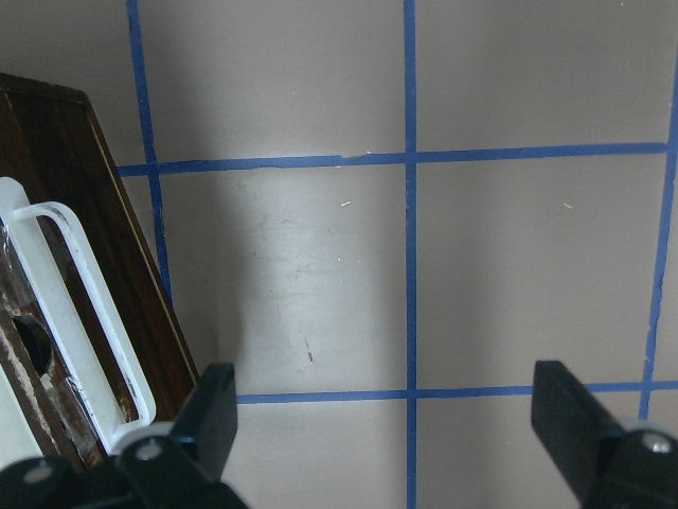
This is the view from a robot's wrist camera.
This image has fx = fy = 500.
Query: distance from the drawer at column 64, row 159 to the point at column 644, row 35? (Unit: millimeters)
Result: That's roughly 488 millimeters.
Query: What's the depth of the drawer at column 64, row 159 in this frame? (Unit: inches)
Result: The camera is 14.7 inches from the drawer at column 64, row 159.
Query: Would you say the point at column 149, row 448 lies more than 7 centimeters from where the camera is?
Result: yep
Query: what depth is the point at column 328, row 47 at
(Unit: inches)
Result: Close to 16.9 inches.
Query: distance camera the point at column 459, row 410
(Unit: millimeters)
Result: About 506 millimeters.
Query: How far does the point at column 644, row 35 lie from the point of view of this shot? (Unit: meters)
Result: The depth is 0.425 meters.
